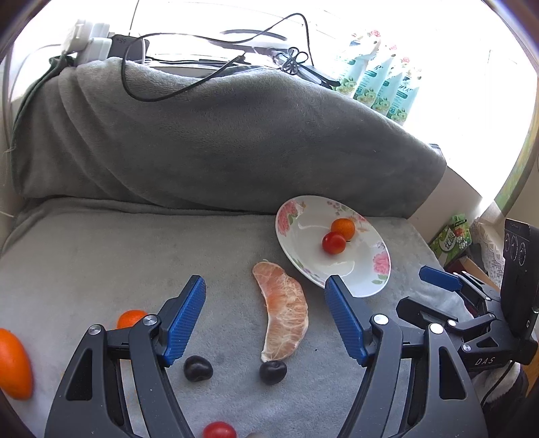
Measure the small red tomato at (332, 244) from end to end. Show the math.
True span: about 2.9 cm
Endpoints: (329, 253), (338, 233)
Span in pixels = sqrt((338 - 329)^2 + (253 - 233)^2) = 22 px
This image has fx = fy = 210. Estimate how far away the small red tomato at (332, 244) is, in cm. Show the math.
Distance = focal length * true span / span in pixels = 210 * 2.9 / 22 = 27.7 cm
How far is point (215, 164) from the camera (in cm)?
22.2
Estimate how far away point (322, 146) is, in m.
0.24
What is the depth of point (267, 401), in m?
0.13
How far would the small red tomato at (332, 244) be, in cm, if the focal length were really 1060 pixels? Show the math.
Distance = focal length * true span / span in pixels = 1060 * 2.9 / 22 = 139.7 cm
